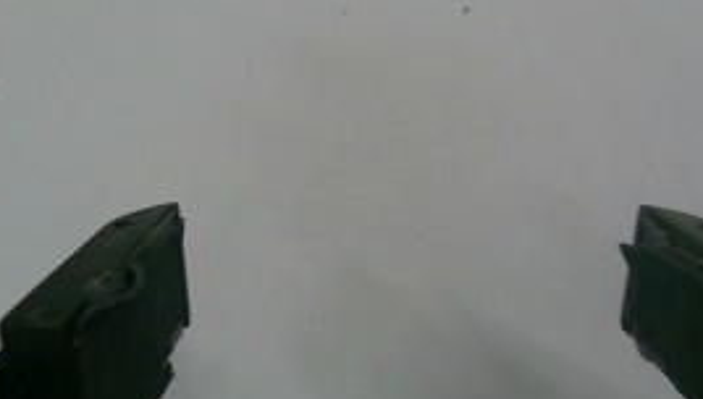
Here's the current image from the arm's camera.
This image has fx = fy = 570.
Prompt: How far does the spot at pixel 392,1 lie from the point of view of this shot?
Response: 187 millimeters

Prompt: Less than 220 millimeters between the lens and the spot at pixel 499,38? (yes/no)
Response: yes

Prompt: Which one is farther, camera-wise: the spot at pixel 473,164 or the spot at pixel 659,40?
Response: the spot at pixel 659,40

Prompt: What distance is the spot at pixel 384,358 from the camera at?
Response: 128 millimeters

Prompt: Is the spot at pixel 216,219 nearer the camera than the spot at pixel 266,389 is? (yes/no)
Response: no

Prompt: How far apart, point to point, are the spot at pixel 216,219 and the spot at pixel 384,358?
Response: 55 millimeters

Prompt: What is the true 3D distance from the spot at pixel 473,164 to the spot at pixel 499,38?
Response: 50 millimeters

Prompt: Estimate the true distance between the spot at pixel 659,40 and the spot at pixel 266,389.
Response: 159 millimeters

